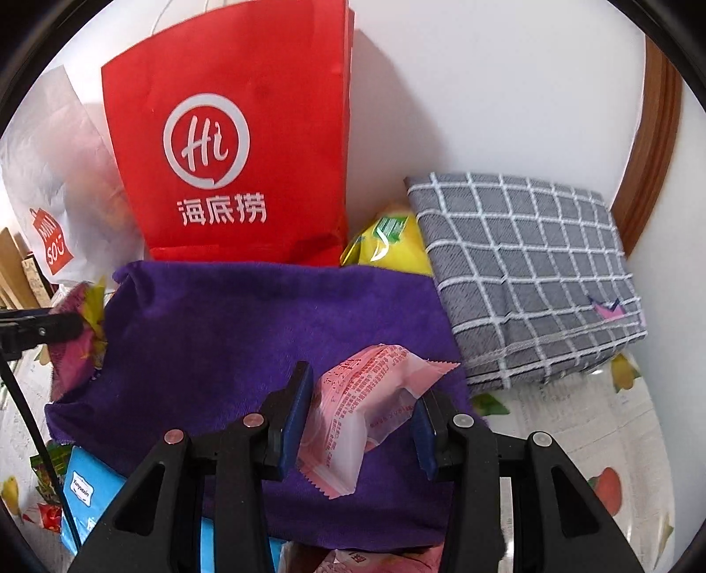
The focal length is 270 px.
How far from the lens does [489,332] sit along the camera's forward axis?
18.8 centimetres

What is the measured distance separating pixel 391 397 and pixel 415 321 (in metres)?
0.133

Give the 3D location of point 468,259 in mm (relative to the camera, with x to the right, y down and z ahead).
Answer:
(96, -36, 223)

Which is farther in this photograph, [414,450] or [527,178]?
[527,178]

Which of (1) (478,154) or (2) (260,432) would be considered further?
(1) (478,154)

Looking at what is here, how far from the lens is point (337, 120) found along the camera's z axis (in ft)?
0.538

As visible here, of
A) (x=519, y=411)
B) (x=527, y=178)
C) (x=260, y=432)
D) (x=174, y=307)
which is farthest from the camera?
(x=527, y=178)

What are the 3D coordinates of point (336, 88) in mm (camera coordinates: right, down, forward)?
(-15, -146, 146)

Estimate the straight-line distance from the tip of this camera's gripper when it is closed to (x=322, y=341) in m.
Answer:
0.097

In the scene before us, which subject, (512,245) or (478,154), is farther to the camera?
(478,154)

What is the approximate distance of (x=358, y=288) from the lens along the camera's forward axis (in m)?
0.239

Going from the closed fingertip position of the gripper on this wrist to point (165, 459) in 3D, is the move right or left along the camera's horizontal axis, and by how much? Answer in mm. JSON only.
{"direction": "left", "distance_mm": 52}

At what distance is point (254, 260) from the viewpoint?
0.813 feet

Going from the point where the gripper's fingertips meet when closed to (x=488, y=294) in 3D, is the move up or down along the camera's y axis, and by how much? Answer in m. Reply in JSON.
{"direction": "up", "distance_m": 0.041}

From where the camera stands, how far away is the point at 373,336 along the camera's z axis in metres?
0.223

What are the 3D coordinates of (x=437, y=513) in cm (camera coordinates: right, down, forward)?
(4.2, 11.5, 10.8)

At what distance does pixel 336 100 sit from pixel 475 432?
20.4 centimetres

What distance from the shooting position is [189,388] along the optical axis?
0.180 m

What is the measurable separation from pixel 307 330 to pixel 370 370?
5.69 inches

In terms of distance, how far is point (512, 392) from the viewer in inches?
7.55

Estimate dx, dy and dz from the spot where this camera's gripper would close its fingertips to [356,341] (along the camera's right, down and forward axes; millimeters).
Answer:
(-3, -3, 92)

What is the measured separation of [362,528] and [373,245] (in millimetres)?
227

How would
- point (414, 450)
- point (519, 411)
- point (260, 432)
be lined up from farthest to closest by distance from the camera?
point (519, 411)
point (414, 450)
point (260, 432)

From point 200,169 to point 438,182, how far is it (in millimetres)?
232

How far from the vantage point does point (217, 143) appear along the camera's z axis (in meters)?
0.165

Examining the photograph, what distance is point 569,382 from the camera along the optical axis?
0.196 metres

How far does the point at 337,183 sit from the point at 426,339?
0.460 ft
